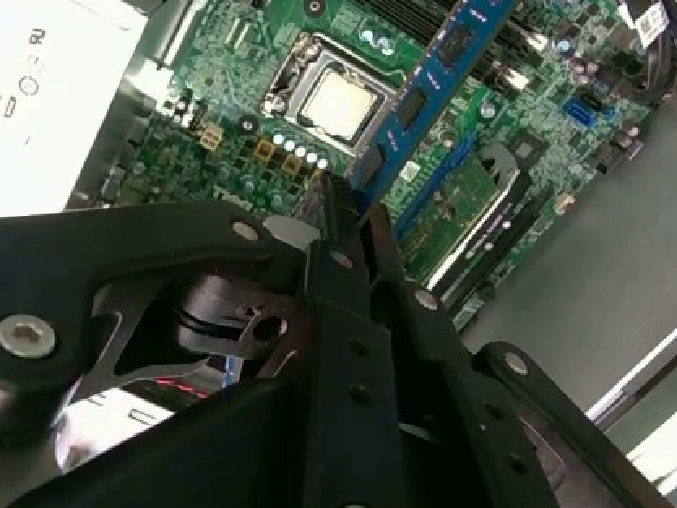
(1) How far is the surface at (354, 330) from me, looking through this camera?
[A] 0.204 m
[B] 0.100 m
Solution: [B] 0.100 m
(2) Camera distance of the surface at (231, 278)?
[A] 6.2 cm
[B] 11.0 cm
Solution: [B] 11.0 cm
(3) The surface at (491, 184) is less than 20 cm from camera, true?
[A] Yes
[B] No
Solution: [B] No
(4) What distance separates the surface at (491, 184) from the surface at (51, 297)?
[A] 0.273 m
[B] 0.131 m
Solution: [A] 0.273 m
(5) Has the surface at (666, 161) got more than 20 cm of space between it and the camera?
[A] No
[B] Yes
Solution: [B] Yes
